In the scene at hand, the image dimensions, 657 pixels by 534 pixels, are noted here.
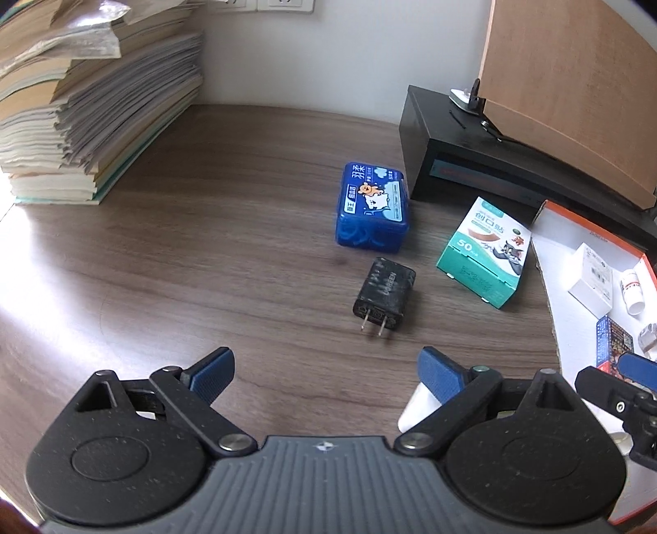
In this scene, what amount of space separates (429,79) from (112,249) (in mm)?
474

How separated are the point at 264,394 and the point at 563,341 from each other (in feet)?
0.868

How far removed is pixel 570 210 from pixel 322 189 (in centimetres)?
31.8

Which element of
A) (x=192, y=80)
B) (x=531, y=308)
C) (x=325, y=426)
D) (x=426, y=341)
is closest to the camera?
(x=325, y=426)

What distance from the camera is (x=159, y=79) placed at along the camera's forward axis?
0.299 meters

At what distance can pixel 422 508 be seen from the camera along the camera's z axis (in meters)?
0.040

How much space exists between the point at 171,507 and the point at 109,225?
0.301m

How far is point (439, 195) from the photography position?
0.326 m

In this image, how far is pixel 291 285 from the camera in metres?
0.230

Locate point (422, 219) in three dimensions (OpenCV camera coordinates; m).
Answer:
(0.098, -0.062, 0.296)

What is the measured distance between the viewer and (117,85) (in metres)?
0.223

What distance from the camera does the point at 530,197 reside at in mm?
335

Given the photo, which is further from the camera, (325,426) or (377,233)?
(377,233)

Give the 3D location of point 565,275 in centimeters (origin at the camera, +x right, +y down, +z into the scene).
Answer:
(27.3, -0.6, 27.0)

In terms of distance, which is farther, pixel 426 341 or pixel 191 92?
pixel 191 92

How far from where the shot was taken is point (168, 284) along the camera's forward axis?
0.715 feet

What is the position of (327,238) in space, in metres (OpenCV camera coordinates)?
(0.001, -0.036, 0.264)

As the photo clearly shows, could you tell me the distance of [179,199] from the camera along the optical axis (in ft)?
0.916

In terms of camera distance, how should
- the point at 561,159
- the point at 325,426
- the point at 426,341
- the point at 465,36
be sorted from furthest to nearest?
the point at 465,36 > the point at 561,159 > the point at 426,341 > the point at 325,426

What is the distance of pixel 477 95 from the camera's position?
0.268 m

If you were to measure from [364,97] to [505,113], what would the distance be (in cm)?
23.3

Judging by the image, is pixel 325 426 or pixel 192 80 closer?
pixel 325 426

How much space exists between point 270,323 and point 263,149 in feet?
0.781
